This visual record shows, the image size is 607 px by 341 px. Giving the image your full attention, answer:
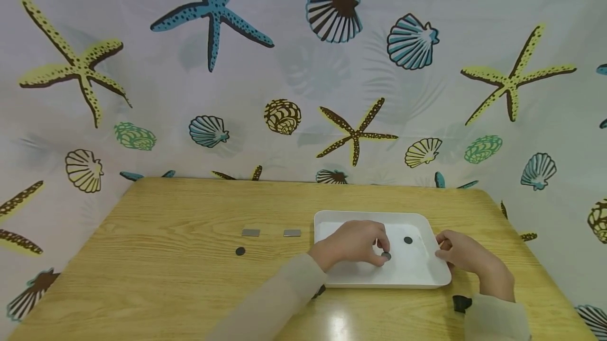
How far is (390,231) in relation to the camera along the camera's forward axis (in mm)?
611

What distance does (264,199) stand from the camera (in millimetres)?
657

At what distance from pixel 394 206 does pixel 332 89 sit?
377mm

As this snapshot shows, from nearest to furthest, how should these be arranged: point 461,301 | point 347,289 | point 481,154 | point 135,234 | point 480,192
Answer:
point 461,301
point 347,289
point 135,234
point 481,154
point 480,192

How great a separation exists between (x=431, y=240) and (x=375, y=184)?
0.222 m

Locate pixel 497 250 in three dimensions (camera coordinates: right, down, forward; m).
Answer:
(0.417, 0.213, 0.593)

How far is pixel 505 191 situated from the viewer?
68.6cm

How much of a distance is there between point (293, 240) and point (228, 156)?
291mm

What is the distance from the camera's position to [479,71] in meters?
0.501

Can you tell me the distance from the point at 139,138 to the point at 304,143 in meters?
0.389

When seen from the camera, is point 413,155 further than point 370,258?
Yes

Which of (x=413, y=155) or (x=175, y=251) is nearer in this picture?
(x=175, y=251)

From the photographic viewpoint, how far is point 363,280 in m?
0.506

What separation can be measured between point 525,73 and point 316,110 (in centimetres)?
42.5

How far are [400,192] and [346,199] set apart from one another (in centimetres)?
17.0

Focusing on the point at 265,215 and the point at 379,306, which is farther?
the point at 265,215

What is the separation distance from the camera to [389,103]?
546 mm

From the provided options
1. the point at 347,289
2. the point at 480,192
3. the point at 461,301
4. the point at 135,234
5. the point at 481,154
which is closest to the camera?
the point at 461,301

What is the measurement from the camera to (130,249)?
525 mm

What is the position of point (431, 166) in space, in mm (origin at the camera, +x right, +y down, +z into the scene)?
(305, -7, 693)

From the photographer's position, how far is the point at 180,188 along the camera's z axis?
26.72 inches

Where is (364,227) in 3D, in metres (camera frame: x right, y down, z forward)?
(0.080, 0.119, 0.467)

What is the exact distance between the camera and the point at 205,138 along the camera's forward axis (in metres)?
0.592
